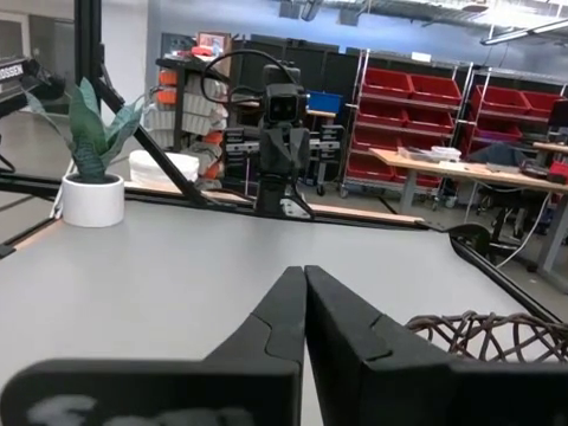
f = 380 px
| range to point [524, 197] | 2.84 meters |
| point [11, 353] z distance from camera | 0.32 meters |
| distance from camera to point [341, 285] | 0.09 meters |
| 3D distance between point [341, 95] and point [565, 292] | 2.65 meters |
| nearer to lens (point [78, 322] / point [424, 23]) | point [78, 322] |
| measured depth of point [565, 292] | 2.62 meters |
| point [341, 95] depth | 4.11 meters |
